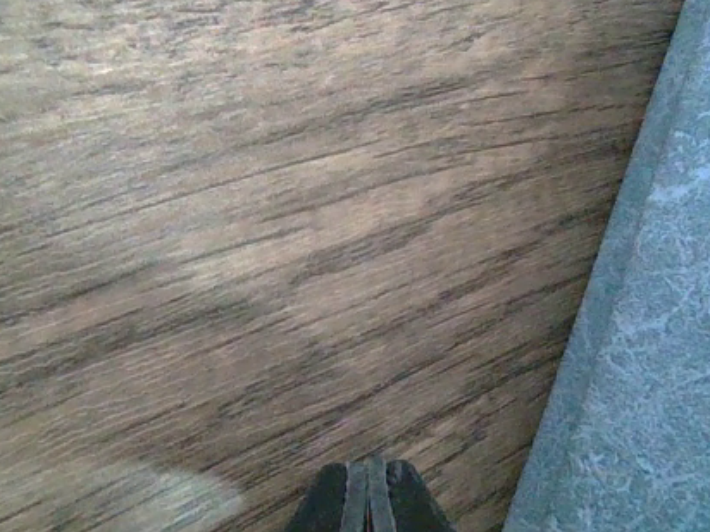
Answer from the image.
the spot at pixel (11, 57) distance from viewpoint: 7.0 centimeters
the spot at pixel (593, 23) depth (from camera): 11.4 centimeters
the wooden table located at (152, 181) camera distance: 7.9 centimeters
